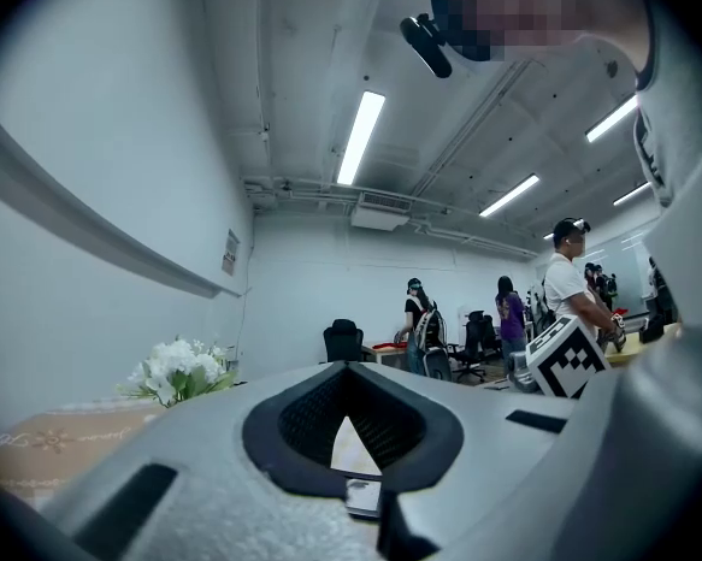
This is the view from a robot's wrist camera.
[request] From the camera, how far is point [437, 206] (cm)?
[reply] 329.9 cm.
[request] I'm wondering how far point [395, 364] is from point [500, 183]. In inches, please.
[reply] 163.3 in.
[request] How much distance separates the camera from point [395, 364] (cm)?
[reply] 305.7 cm.
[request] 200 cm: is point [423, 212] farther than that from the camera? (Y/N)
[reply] Y.
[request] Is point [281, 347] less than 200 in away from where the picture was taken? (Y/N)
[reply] Y.
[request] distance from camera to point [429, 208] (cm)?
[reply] 333.7 cm.
